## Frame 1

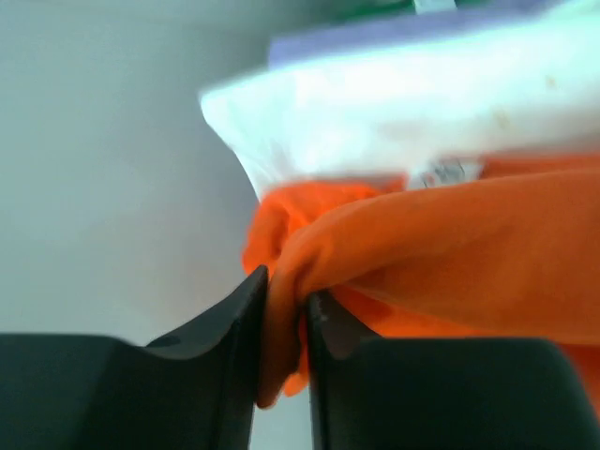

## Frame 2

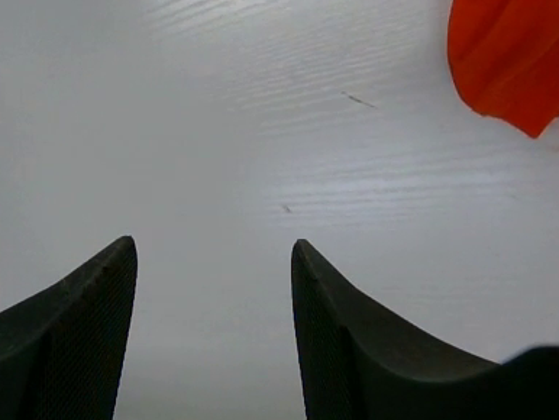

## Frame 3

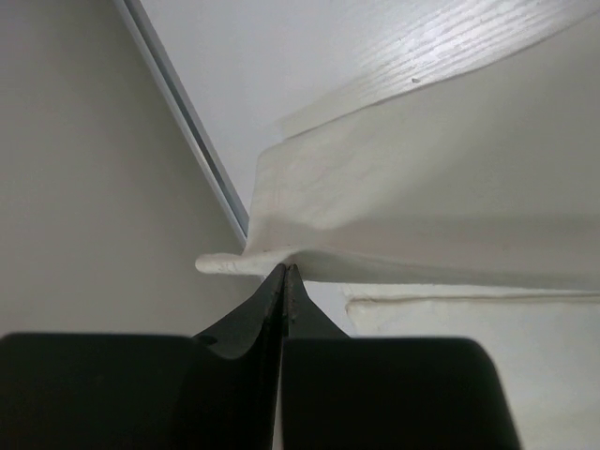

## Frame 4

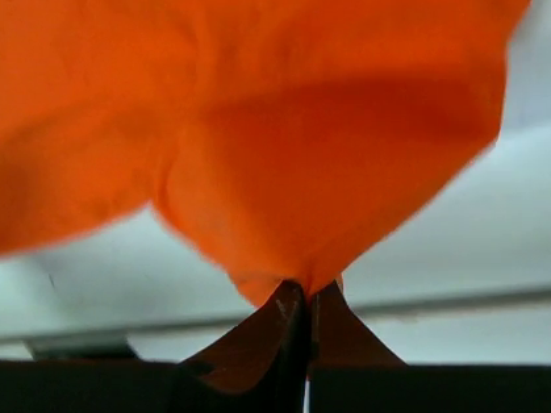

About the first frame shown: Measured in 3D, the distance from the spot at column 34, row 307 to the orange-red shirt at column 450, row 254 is 21.1cm.
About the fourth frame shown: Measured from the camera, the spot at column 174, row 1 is 26.5cm away.
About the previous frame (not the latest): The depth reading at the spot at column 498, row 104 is 15.8cm.
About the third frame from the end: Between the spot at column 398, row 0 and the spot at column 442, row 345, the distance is 17.4cm.
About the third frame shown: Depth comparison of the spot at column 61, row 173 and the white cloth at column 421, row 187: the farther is the spot at column 61, row 173.
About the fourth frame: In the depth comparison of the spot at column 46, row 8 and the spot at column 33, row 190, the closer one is the spot at column 46, row 8.
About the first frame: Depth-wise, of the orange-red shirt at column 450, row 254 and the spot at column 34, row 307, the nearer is the orange-red shirt at column 450, row 254.
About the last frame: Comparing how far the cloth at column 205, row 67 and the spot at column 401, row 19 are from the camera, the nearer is the spot at column 401, row 19.
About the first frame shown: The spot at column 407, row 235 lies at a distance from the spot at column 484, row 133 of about 5.8cm.
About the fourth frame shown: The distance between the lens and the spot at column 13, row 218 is 41.1cm.
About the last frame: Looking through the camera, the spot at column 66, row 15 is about 30.0cm away.
